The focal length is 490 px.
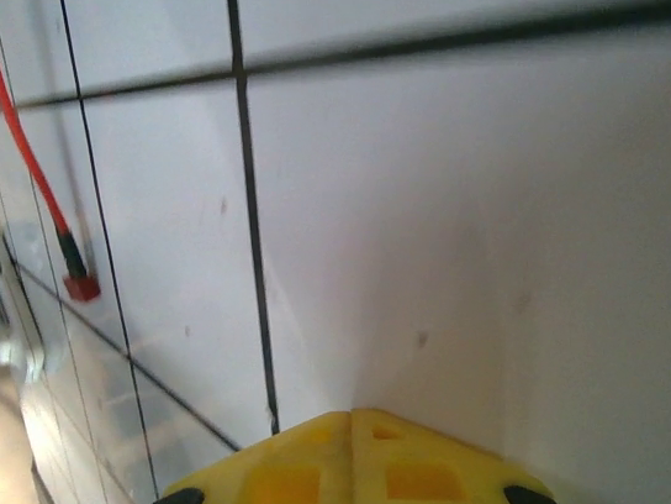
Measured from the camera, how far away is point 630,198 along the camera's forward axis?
0.051 metres

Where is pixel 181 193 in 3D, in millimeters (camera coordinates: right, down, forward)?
(-40, -15, 127)

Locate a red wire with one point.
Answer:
(20,140)

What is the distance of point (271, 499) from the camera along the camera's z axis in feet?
0.238

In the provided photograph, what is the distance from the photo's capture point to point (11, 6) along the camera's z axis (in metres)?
0.201

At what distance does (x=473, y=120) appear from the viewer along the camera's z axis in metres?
0.062

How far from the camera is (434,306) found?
7.4 centimetres

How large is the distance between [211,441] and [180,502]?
0.098 metres

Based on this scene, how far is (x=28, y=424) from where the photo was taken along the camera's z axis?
53.0 centimetres

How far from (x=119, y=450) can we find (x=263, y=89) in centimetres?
22.6

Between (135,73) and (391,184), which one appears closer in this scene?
(391,184)

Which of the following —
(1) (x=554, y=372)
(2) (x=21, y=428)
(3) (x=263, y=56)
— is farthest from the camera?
(2) (x=21, y=428)

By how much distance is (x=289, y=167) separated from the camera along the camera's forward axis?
0.092 meters

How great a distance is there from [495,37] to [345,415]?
0.208 feet

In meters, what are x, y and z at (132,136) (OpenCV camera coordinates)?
(-0.059, -0.034, 0.142)

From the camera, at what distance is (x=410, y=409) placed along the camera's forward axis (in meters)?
0.083

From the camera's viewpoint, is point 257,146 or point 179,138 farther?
point 179,138

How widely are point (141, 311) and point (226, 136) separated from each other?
0.093 metres
